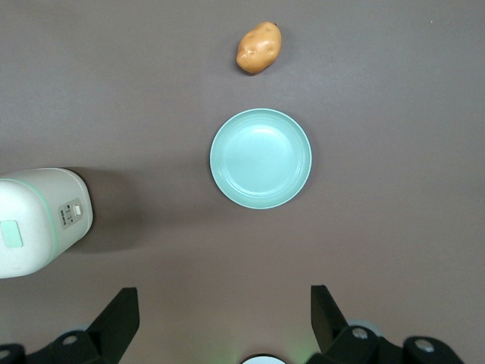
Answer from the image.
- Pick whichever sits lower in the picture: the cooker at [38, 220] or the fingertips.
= The fingertips.
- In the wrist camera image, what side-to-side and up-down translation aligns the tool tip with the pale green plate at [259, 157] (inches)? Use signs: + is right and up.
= (1, 2)
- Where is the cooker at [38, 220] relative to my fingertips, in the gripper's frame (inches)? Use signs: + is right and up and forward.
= (-13, -2, 12)
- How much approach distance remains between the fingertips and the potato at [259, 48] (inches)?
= 15
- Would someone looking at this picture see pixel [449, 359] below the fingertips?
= Yes.
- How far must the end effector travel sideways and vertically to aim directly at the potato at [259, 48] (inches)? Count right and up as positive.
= (1, 9)
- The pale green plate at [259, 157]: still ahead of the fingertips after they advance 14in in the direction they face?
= Yes.
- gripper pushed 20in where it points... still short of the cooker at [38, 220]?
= No.
